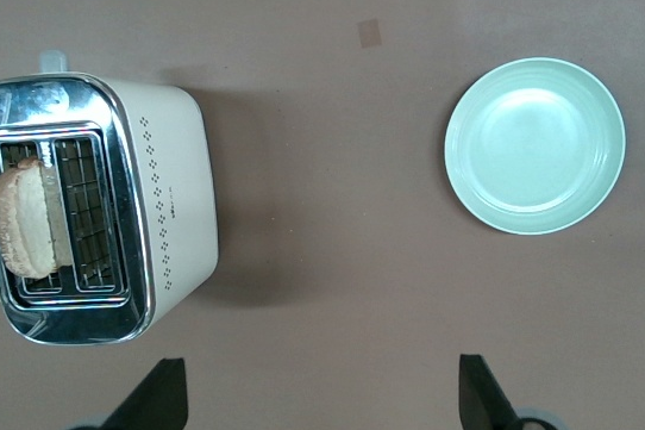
Which way should you move, and how far in each direction, so you point directly at the bread seen at (24, 231)?
A: 26.2 centimeters left / 1.1 centimeters up
B: 26.2 centimeters right / 1.1 centimeters up
A
Sideways, where's the blue plate seen at (534, 148) compared to the fingertips?
A: 21.9 centimeters right
B: 21.9 centimeters left
A
Quick one: lateral offset from the jaws to the toaster seen at (121, 145)?
A: 18.9 centimeters right
B: 18.9 centimeters left
B
Would the gripper still be short of the bread seen at (24, 231) after advancing 40 centimeters in the direction it points?
A: No
B: Yes
A
From the fingertips, how far forward (along the gripper axis) is the toaster seen at (121, 145)?
A: 12.1 centimeters
B: 23.6 centimeters
C: 46.2 centimeters
B
